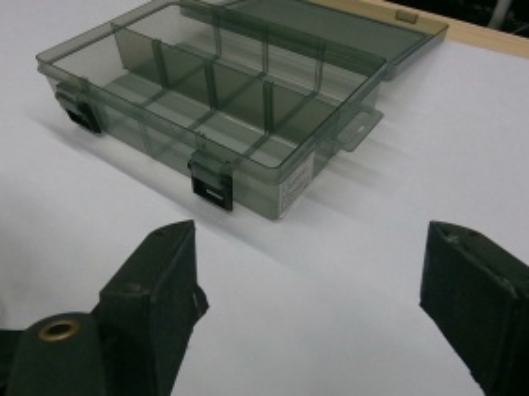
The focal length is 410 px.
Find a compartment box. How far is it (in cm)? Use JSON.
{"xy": [233, 92], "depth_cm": 27.2}
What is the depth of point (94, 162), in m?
0.26
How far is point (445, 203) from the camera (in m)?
0.24
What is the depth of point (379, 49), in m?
0.35
